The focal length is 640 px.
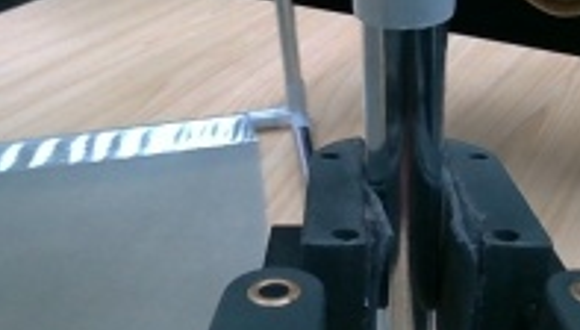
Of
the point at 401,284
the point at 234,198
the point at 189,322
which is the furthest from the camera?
the point at 234,198

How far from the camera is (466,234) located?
8.3 cm

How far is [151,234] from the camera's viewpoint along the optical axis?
1.005 ft

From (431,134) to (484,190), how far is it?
0.012 meters

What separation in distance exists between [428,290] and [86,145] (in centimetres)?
31.6

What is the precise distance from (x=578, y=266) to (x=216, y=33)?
0.339 m

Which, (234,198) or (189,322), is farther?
(234,198)

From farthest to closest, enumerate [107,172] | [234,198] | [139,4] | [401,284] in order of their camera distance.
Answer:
[139,4] → [107,172] → [234,198] → [401,284]

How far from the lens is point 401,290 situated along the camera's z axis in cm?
9.2

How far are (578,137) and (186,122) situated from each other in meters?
0.226

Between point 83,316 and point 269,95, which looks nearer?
point 83,316

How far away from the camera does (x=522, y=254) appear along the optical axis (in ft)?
0.246

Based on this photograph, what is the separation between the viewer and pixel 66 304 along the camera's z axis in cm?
27.3

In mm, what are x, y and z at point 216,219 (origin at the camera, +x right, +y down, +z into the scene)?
(-35, 26, 312)

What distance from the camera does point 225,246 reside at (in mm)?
295

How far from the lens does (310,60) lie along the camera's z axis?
1.493 feet

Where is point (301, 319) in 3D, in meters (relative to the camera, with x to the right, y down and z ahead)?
(0.001, 0.016, 0.067)

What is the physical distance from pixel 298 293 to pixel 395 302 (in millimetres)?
27

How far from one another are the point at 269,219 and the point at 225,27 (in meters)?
0.252

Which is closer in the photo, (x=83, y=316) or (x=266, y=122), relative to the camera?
(x=83, y=316)

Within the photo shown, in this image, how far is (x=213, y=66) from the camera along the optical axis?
45.9 cm

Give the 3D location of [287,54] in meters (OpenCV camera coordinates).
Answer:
(-0.001, -0.064, 0.369)

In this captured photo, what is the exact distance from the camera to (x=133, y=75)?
45.6cm
